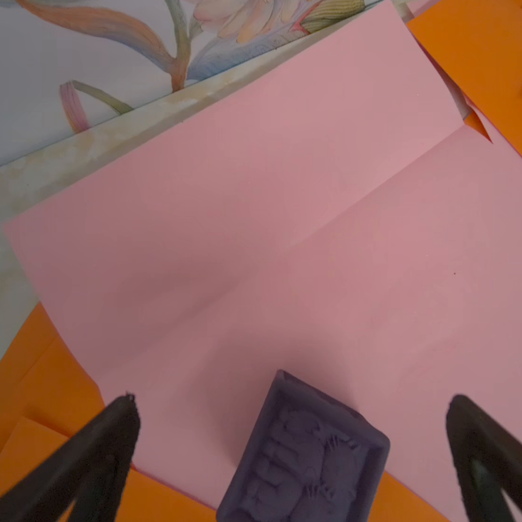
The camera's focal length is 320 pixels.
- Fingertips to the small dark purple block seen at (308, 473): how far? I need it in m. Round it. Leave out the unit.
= 0.05
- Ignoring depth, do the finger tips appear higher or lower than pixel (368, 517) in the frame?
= higher
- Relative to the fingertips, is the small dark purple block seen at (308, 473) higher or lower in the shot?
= lower
